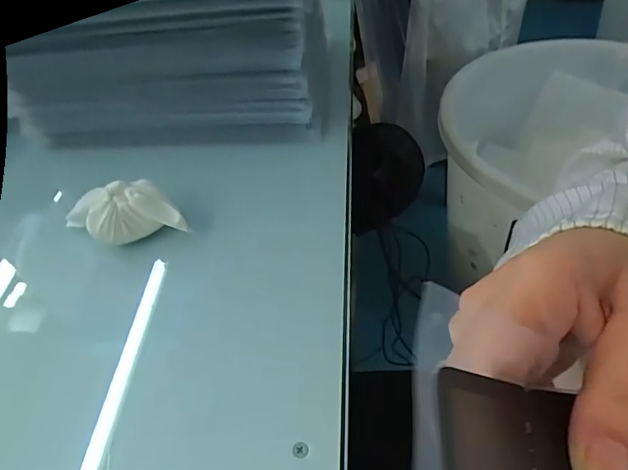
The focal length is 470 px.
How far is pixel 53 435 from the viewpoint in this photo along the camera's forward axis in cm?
128.4

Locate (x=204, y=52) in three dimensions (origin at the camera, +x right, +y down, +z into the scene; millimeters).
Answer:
(-89, -149, 383)

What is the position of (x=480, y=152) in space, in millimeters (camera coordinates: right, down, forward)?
(350, -174, 989)

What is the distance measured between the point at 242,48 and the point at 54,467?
1.34 meters

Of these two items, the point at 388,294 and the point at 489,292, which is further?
the point at 388,294

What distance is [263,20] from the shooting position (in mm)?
363

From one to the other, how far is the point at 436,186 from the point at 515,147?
31.6cm

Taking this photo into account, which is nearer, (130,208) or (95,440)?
(130,208)

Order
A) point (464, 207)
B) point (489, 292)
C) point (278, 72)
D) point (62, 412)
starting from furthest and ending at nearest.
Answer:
point (62, 412), point (464, 207), point (278, 72), point (489, 292)

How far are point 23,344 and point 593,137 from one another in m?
1.54

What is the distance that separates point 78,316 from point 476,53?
4.207ft

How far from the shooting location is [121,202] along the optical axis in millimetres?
340

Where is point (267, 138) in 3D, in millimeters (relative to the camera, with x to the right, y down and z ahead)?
(-42, -88, 429)

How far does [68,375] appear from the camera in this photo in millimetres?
1359

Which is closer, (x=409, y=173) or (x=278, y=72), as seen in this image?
(x=278, y=72)

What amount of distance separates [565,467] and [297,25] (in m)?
0.33

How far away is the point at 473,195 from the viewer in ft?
2.53

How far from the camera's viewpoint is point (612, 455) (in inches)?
5.23

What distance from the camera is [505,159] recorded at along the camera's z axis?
1021 mm

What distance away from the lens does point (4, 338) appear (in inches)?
51.18

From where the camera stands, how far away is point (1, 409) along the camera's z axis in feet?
4.11

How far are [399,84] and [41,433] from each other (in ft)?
4.23

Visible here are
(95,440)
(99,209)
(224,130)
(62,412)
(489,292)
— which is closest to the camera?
(489,292)
